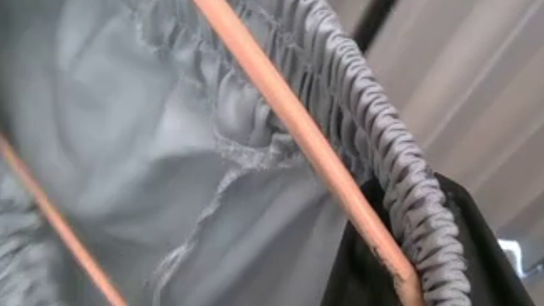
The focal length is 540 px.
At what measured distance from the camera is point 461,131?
1.332 m

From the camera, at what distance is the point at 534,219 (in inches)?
59.77

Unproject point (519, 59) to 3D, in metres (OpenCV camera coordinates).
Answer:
(0.556, -0.215, 1.161)

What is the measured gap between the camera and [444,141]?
1.365m

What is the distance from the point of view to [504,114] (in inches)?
50.11

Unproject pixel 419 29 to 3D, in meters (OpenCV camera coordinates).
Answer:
(0.325, -0.273, 1.174)

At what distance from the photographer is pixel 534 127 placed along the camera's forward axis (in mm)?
1277

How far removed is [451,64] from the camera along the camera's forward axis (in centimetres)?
121.6

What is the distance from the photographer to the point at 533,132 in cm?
129.1

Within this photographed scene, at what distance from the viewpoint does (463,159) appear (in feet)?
4.595

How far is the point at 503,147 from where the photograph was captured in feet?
4.412
